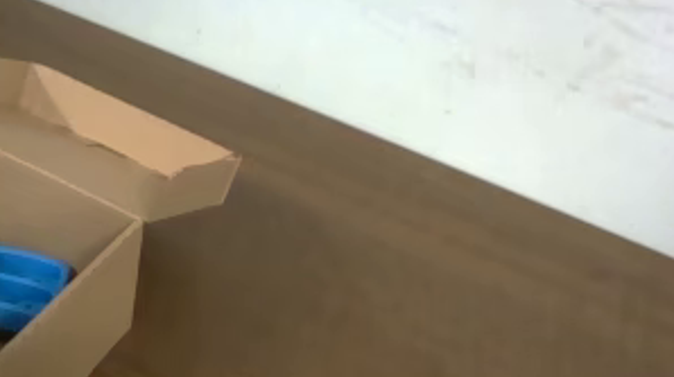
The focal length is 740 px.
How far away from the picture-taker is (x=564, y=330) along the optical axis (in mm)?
608

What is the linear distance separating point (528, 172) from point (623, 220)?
9.5 centimetres

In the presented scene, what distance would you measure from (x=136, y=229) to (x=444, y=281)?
0.287 m

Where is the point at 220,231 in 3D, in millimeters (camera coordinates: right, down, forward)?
(-96, 35, 592)

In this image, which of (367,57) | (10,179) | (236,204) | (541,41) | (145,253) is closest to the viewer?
(10,179)

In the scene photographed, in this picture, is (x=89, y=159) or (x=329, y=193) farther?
(x=329, y=193)

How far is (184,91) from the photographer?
0.739 m

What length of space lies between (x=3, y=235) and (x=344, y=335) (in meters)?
0.255

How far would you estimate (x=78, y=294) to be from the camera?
0.374 metres

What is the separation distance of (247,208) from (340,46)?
0.652 ft

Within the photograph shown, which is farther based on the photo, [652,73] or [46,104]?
[652,73]

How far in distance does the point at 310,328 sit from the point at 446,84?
287 millimetres

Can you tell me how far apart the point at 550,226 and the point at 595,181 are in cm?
5.6

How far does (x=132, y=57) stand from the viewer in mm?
765

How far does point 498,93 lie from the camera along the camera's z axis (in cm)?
70.0

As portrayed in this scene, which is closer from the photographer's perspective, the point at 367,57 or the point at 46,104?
the point at 46,104

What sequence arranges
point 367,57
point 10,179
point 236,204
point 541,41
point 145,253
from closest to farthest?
point 10,179
point 145,253
point 236,204
point 541,41
point 367,57

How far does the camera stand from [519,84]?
0.690 metres

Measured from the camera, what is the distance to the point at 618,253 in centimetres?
71.0

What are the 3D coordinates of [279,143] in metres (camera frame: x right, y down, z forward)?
(-0.057, -0.042, 0.709)

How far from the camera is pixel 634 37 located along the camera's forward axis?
642mm

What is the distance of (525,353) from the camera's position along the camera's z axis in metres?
0.575

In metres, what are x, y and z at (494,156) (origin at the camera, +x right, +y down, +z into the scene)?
(0.144, -0.028, 0.734)
